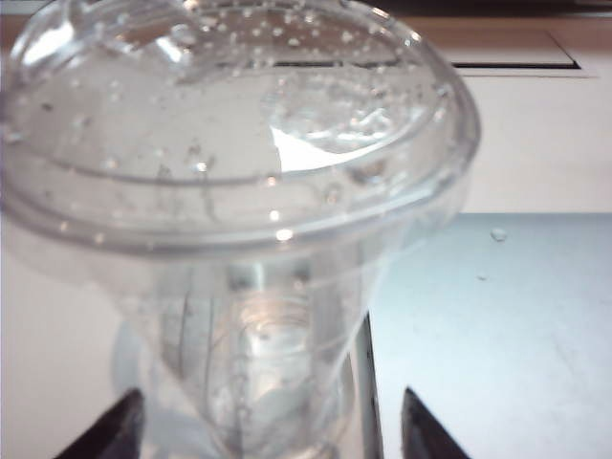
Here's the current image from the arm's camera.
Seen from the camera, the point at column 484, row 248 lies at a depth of 223 millimeters.
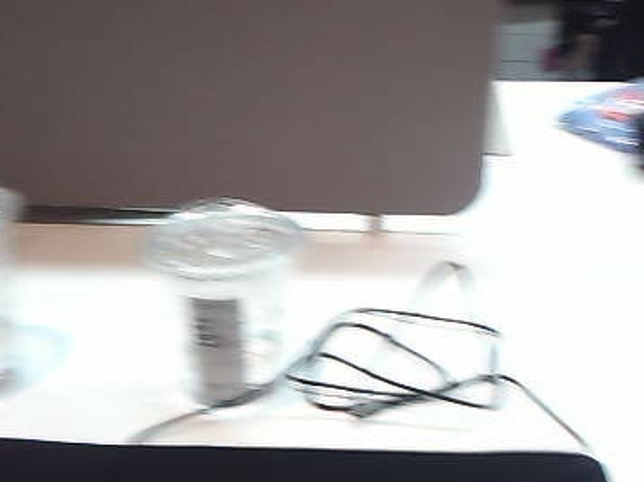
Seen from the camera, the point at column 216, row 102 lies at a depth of 729 millimeters.
